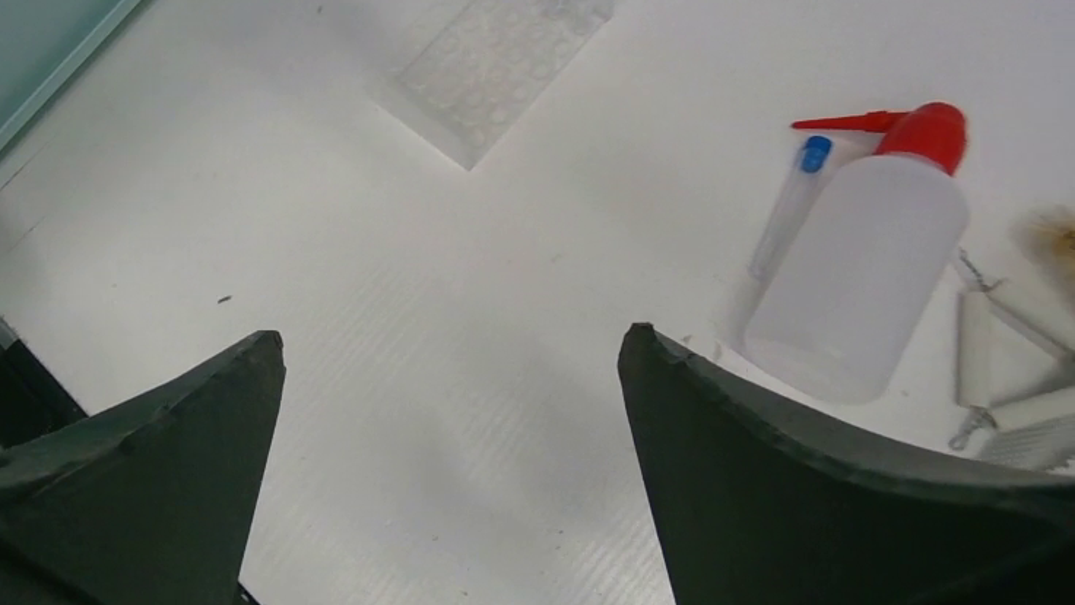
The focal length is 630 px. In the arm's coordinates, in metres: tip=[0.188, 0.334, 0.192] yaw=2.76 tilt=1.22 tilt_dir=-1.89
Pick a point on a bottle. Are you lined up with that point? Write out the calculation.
Bottle: pixel (836, 317)
Going straight down, the gripper lands at: (511, 417)
Offset right in the picture ≈ 0.141 m
Offset up in the picture ≈ 0.034 m
Picture right, in the arm's axes = (cos(yaw), sin(yaw)) = (cos(2.76), sin(2.76)) = (-0.928, 0.372)
Picture up, in the arm's axes = (-sin(yaw), cos(yaw)) = (-0.372, -0.928)
Move = offset right × picture right + offset up × picture up = 0.141 × (-0.928, 0.372) + 0.034 × (-0.372, -0.928) = (-0.143, 0.021) m
New position = tip + move = (0.188, 0.334) + (-0.143, 0.021) = (0.045, 0.355) m
Distance to move = √((-0.143)² + 0.021²) = 0.145 m
Lined up (within 0.02 m)? 0.145 ≥ 0.02, so no
